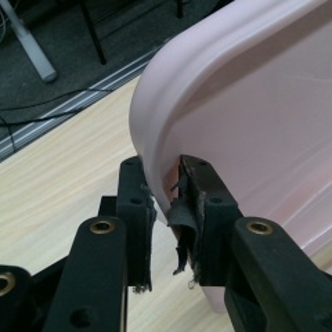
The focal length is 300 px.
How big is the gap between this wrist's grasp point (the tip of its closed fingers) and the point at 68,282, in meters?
0.064

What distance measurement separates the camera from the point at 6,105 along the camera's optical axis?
4.219 feet

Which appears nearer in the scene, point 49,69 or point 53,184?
point 53,184

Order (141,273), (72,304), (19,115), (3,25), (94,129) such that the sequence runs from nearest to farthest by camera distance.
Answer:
(72,304) < (141,273) < (94,129) < (19,115) < (3,25)

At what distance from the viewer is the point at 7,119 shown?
4.097 ft

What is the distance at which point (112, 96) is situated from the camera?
1.392 feet

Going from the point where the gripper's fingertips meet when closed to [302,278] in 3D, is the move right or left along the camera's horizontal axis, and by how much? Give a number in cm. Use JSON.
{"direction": "right", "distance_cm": 2.7}

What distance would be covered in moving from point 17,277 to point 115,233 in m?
0.023

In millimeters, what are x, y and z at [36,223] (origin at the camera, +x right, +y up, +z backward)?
(-156, -69, -348)

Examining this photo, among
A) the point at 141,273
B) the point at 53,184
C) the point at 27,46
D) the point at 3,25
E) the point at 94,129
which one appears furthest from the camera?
the point at 3,25

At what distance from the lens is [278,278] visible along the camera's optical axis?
5.8cm

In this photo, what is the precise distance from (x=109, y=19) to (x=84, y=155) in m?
1.295

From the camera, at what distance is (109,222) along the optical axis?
0.074m

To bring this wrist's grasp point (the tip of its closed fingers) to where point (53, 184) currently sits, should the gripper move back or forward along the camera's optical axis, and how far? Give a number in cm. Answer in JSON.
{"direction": "forward", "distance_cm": 25.5}

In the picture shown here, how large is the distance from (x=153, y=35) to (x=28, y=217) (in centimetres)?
122.5

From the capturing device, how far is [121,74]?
129.4 centimetres

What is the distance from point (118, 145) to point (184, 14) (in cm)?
124.2

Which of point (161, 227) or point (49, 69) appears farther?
point (49, 69)

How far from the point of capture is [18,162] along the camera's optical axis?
0.391 m

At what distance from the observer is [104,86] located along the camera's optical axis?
127.2 cm

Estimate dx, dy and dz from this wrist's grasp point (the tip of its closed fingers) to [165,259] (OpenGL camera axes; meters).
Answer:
(0.000, -0.090, -0.201)

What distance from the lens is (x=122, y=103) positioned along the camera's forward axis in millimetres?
415

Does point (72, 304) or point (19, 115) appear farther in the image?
point (19, 115)

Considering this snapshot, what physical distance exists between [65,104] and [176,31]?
60.2cm

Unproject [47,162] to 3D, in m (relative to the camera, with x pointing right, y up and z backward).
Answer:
(-0.157, 0.005, -0.385)

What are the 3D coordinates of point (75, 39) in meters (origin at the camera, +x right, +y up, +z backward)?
(-0.443, 0.617, -1.424)

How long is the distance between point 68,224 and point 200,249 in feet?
0.957
